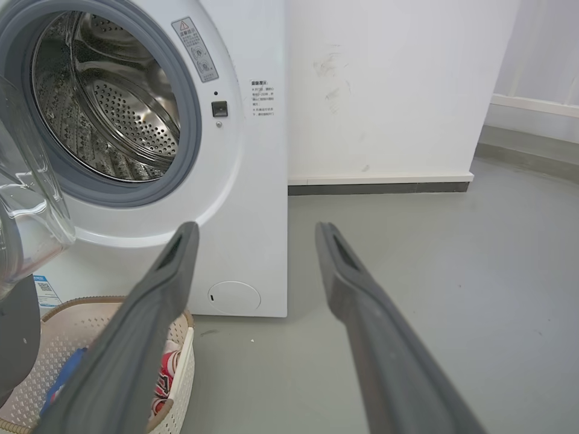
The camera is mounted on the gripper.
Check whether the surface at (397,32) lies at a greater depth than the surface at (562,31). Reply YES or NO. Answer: NO
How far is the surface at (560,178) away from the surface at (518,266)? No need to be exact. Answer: Somewhere around 69 centimetres.
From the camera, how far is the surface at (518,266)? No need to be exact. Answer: It's roughly 87 centimetres from the lens.
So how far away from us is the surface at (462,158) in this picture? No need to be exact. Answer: Its depth is about 112 centimetres.
